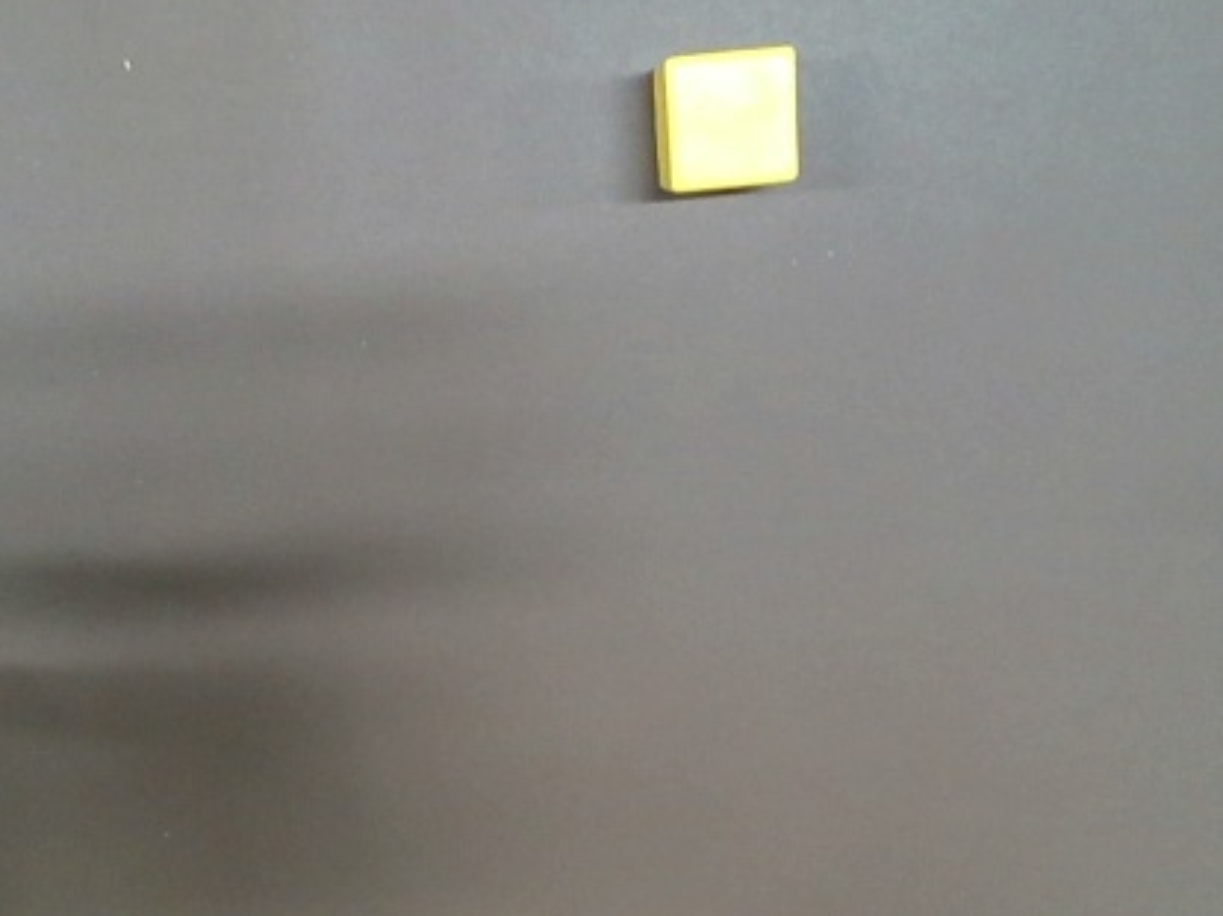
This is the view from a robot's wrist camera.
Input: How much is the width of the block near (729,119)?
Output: 2.2 inches wide.
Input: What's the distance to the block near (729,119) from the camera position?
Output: It's 17.6 inches away.
